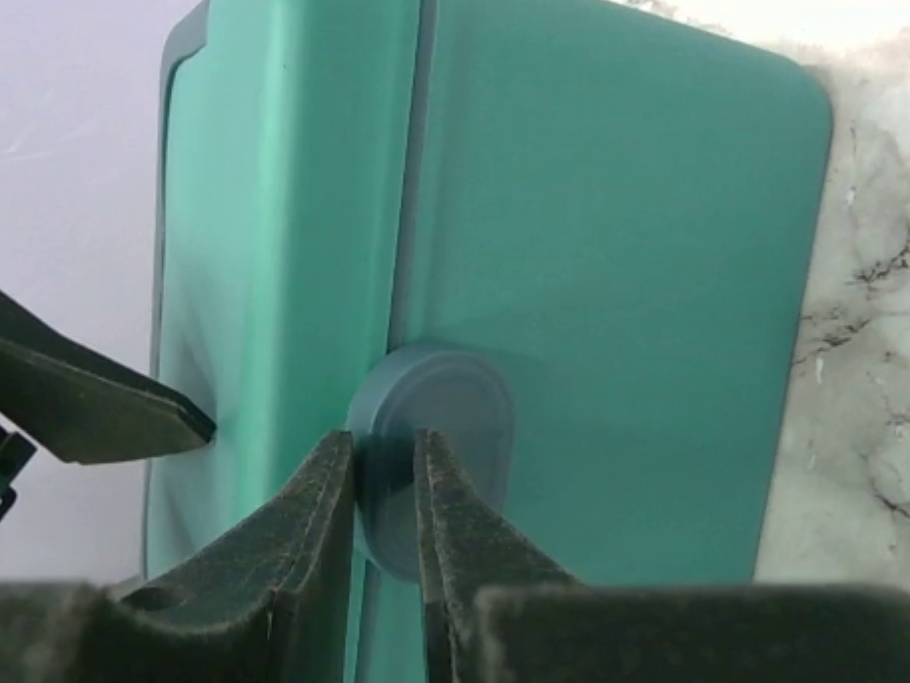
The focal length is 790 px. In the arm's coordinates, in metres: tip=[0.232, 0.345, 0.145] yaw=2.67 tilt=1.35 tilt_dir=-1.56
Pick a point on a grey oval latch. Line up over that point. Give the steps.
Grey oval latch: pixel (440, 388)
Spot straight below the gripper: (394, 451)
Error right in the image ≈ 0.003 m
Error up in the image ≈ 0.012 m
Image right, in the arm's axes = (cos(yaw), sin(yaw)) = (cos(2.67), sin(2.67)) = (-0.891, 0.454)
Image up, in the arm's axes = (-sin(yaw), cos(yaw)) = (-0.454, -0.891)
Move = error right × image right + error up × image up = 0.003 × (-0.891, 0.454) + 0.012 × (-0.454, -0.891) = (-0.008, -0.009) m
New position = tip + move = (0.232, 0.345) + (-0.008, -0.009) = (0.224, 0.336) m
Length of the move = √((-0.008)² + (-0.009)²) = 0.012 m
Lined up before the move (within 0.02 m)? 0.012 < 0.02, so yes
